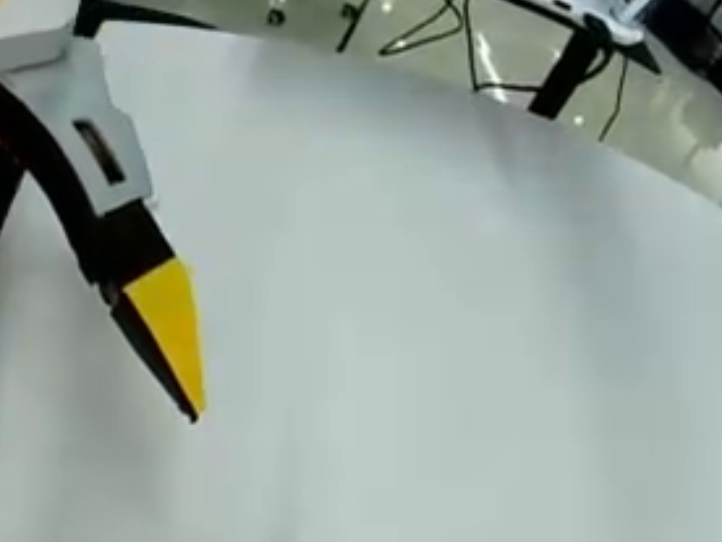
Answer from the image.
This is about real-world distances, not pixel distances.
The Euclidean distance from pixel [642, 92] to pixel [548, 480] measures 342.1 centimeters.
A straight line from pixel [595, 490] to pixel [265, 85] would be 35.6 centimeters long.
Pixel [265, 85] has a depth from the camera of 40.7 centimeters.
The depth at pixel [642, 92] is 299.7 centimeters.
The direct distance between pixel [485, 69] and pixel [257, 271] works out to 216.4 centimeters.
Along the camera's viewing axis, pixel [548, 480] is 28.7 centimeters out.
Seen from the camera, pixel [262, 333] lies at a depth of 27.7 centimeters.
The depth of pixel [485, 69] is 219.6 centimeters.
